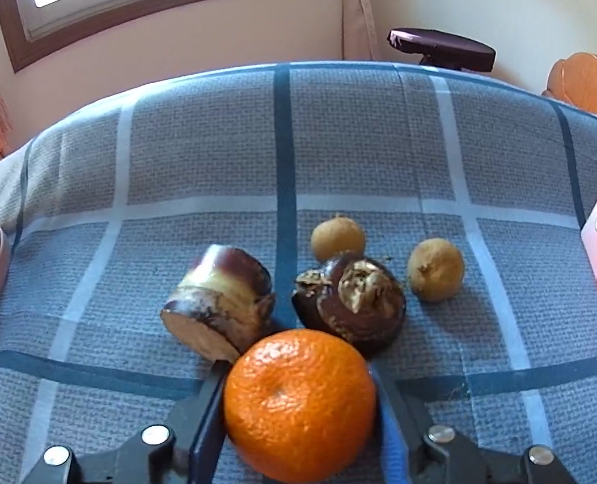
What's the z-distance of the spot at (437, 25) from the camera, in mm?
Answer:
1830 mm
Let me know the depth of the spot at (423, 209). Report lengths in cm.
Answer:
18.6 cm
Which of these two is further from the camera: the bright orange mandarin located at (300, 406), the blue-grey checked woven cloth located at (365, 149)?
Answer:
the blue-grey checked woven cloth
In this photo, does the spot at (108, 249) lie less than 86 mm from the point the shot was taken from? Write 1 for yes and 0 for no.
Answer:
0
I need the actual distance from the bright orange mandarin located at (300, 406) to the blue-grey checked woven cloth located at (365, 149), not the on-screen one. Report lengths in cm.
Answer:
15.6 cm
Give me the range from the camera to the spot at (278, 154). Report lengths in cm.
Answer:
19.7 cm
